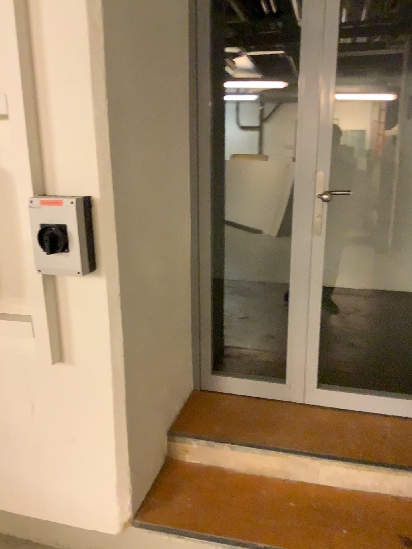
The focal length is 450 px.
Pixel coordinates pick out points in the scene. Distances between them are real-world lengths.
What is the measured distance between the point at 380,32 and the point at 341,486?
137 inches

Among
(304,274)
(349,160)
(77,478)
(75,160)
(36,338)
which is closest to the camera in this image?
(75,160)

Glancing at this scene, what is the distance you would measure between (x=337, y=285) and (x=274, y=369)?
75.9 inches

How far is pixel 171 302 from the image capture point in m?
2.06

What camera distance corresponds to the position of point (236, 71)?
4.03 meters

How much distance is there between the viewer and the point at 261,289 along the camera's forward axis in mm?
4102

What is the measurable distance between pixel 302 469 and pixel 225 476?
1.08 feet

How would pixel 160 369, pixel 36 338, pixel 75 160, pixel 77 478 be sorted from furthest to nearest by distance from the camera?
1. pixel 160 369
2. pixel 77 478
3. pixel 36 338
4. pixel 75 160

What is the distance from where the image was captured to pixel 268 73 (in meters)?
3.96

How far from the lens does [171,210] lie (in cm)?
199

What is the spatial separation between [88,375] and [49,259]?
18.0 inches

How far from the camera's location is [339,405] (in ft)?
7.31

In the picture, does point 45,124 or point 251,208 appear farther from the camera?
point 251,208

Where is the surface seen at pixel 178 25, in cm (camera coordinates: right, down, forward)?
(-11, -101, 189)

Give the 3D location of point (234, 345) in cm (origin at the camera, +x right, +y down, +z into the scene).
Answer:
(19, 51, 303)

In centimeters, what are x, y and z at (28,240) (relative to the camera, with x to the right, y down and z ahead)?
(-58, -9, 148)

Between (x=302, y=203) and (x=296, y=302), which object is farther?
(x=296, y=302)

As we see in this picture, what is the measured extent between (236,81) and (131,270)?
9.90ft

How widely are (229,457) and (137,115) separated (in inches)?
57.5

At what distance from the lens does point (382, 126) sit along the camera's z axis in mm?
3861

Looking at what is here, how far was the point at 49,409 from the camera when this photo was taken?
167cm

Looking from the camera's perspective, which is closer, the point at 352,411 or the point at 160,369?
the point at 160,369

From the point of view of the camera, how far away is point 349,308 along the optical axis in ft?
12.6
